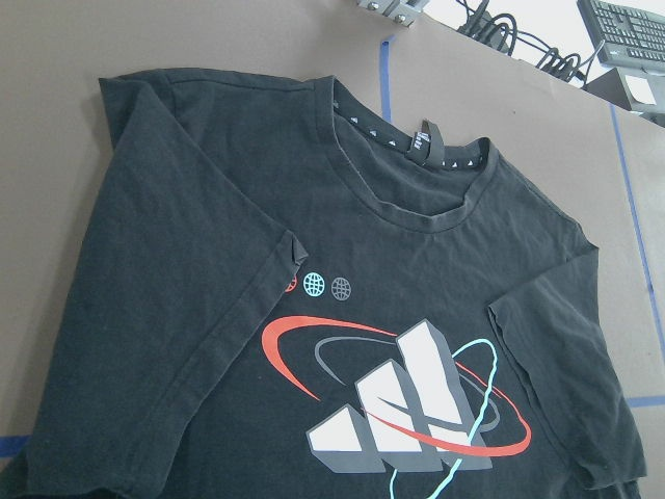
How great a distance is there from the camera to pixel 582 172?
595 millimetres

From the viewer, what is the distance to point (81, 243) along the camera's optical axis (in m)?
0.291

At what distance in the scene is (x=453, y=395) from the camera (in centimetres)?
39.4

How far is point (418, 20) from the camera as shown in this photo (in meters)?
0.504

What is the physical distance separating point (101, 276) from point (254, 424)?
131mm

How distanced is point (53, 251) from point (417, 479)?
0.955ft

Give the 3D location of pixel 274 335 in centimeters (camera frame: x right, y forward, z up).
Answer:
(-4.0, 33.1, -5.7)

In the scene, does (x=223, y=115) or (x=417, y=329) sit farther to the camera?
(x=417, y=329)

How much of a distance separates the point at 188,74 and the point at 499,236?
1.038 ft

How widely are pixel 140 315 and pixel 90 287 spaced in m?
0.032

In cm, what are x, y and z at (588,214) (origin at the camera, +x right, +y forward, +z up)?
(30.5, 57.6, 4.5)

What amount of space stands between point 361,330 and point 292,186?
121 mm

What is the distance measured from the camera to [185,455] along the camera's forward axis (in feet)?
0.929

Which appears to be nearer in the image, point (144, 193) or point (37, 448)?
point (37, 448)

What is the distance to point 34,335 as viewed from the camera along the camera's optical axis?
26.6cm

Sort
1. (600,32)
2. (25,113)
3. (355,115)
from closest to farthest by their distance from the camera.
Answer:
(25,113) < (355,115) < (600,32)

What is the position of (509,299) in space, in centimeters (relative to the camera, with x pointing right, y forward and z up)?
(16.4, 45.0, -4.4)

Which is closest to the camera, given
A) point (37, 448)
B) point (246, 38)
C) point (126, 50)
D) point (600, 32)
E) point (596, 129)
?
point (37, 448)

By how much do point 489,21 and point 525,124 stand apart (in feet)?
0.600

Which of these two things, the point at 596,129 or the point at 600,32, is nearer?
the point at 596,129

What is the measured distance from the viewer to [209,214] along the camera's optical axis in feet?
1.076

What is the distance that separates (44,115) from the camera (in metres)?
0.296

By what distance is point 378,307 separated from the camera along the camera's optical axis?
15.00 inches
